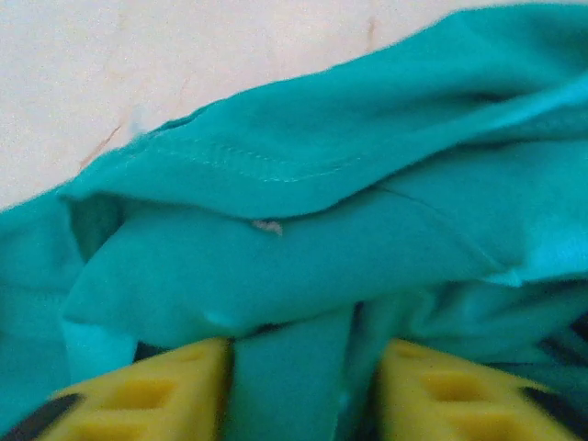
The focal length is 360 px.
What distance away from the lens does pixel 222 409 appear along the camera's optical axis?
0.270ft

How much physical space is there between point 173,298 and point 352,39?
0.14 meters

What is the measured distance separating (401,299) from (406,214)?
1.9cm

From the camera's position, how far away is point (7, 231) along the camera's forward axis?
0.433ft

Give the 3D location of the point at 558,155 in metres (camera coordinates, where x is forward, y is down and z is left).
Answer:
(0.070, -0.013, -0.052)

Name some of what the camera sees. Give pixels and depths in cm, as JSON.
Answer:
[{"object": "t-shirt", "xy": [322, 184], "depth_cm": 7.6}]

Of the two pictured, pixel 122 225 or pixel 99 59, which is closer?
pixel 122 225

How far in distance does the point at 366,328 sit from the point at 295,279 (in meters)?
0.02

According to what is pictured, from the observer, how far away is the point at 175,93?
0.529ft

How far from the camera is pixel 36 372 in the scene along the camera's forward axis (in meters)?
0.13

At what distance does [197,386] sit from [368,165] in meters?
0.05

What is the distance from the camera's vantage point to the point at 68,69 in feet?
0.54

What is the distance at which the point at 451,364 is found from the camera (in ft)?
0.24

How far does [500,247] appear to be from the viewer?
0.218 ft

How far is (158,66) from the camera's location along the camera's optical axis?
0.16 m

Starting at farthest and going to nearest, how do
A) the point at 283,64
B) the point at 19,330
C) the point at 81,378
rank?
the point at 283,64 → the point at 19,330 → the point at 81,378

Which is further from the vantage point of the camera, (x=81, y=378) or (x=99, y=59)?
(x=99, y=59)

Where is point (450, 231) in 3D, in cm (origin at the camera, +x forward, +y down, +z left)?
(6.9, 0.2, -3.0)
